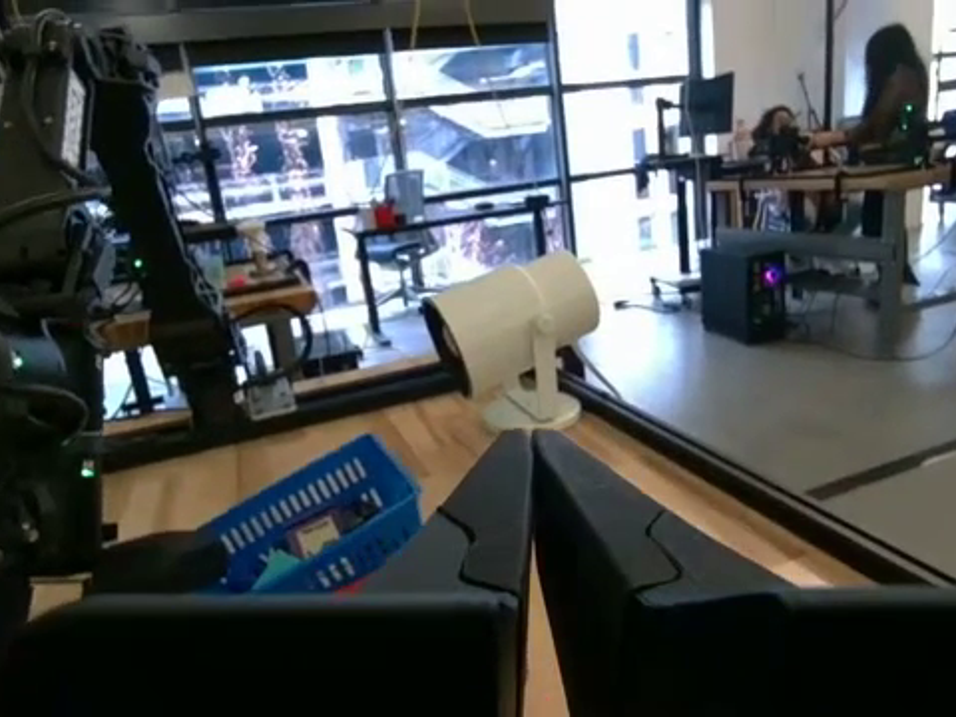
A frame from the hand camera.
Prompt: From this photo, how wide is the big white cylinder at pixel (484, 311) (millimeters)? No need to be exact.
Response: 96

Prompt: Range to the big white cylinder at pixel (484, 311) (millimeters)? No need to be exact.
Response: 602

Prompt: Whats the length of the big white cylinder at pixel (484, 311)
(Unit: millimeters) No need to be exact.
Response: 163

